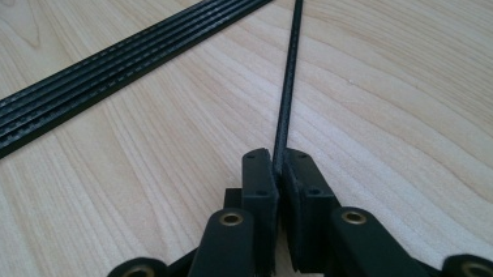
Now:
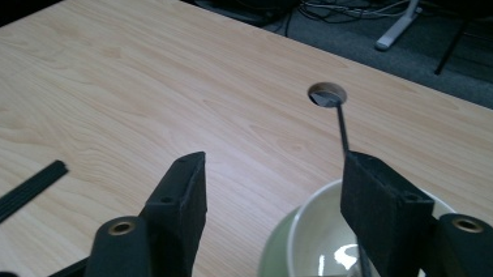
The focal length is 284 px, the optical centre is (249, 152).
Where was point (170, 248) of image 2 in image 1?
on the gripper
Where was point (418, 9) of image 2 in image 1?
out of view
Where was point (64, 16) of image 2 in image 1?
out of view
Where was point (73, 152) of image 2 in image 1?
out of view
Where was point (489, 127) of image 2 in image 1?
out of view
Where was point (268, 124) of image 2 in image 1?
out of view
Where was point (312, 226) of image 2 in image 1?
out of view
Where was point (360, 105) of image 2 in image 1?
out of view
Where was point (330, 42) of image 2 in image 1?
out of view
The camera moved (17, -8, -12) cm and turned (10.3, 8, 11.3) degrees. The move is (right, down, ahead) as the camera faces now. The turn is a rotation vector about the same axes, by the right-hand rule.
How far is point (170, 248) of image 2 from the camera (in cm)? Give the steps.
In image 1: it moves with the camera, so can't triangulate
Depth by eye ~ 7.0 cm
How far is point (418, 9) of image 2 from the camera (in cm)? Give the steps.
In image 1: out of view, so can't triangulate
Depth by eye ~ 168.5 cm
